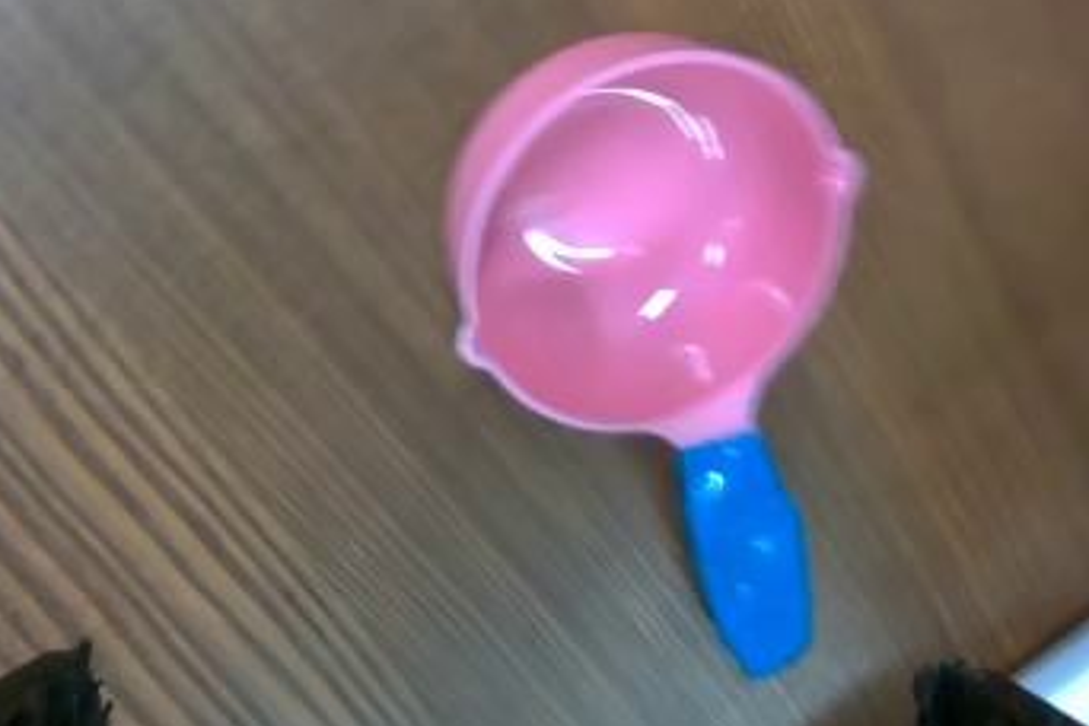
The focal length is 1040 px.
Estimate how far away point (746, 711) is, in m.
0.267
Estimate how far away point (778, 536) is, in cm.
22.8
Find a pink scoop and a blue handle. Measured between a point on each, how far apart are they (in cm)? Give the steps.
Pink scoop: pixel (644, 240), depth ~ 21.5 cm
Blue handle: pixel (746, 558), depth ~ 22.8 cm
Difference across the image ~ 7.3 cm
Depth difference = 22.8 - 21.5 = 1.3 cm
Straight-line distance = sqrt(difference across the image**2 + depth difference**2) = sqrt(7.3**2 + 1.3**2) = 7.4 cm
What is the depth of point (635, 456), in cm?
24.0
